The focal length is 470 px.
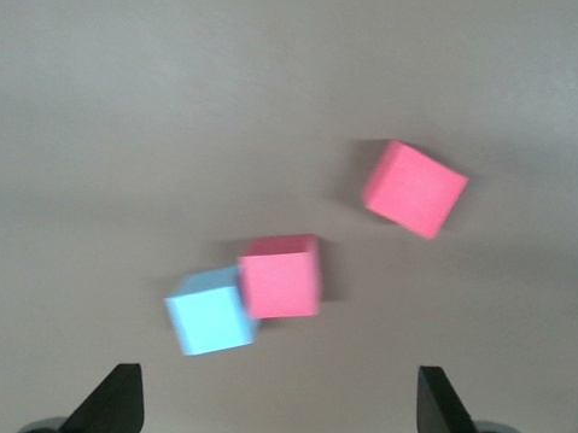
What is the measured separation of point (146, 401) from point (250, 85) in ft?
1.19

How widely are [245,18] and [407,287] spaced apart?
30.1cm

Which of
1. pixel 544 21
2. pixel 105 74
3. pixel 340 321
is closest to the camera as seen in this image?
pixel 544 21

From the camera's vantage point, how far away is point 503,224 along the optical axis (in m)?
0.45

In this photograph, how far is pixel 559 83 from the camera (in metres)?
0.41

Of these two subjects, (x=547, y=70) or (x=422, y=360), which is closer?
(x=547, y=70)

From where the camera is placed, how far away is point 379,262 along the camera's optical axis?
1.530 ft

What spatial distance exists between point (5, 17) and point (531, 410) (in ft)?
2.17

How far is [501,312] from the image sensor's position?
467mm

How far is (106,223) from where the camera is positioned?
1.589 feet

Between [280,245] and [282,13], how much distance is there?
0.693ft

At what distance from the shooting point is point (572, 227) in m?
0.44

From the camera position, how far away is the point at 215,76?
44.0cm

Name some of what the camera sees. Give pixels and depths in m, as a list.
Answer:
- spare light blue cube [209, 311]: 0.431 m

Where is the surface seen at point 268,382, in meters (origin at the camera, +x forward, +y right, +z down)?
(0.510, -0.022, 0.181)

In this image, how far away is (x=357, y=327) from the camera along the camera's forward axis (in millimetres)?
485

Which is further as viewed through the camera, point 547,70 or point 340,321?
point 340,321

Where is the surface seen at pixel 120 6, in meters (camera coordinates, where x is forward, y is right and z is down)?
(0.433, -0.155, -0.193)
